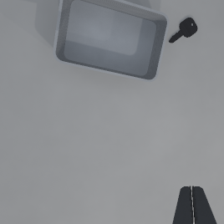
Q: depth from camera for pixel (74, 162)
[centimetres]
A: approximately 38.7 cm
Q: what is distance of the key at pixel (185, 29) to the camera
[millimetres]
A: approximately 345 mm
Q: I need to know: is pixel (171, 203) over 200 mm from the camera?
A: yep
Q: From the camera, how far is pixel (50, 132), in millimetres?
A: approximately 376 mm
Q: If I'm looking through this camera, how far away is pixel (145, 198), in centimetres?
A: approximately 40.6 cm
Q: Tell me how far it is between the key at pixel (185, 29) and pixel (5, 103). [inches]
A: approximately 10.4 in
